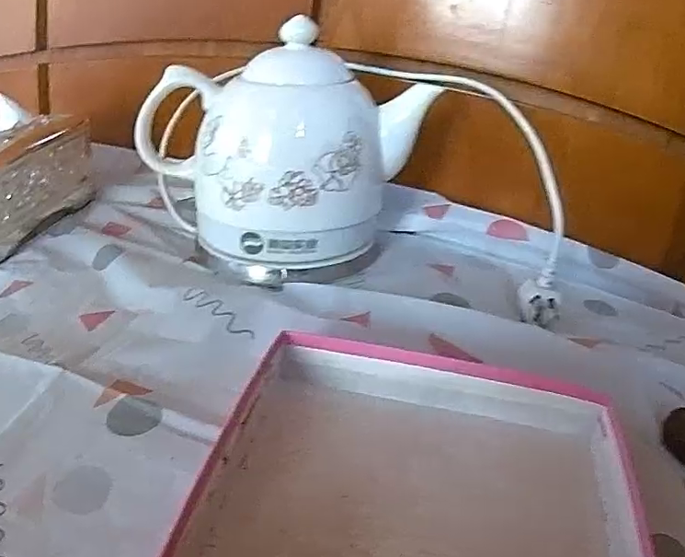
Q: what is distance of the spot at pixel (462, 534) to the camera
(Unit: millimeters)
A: roughly 223 mm
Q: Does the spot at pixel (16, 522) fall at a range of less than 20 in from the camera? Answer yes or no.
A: yes
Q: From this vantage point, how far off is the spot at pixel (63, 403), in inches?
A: roughly 11.1 in
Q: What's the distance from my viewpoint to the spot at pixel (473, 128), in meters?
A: roughly 0.505 m
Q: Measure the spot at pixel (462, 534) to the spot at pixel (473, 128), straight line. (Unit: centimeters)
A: roughly 38.4 cm
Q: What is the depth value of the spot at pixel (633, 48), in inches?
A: roughly 16.7 in
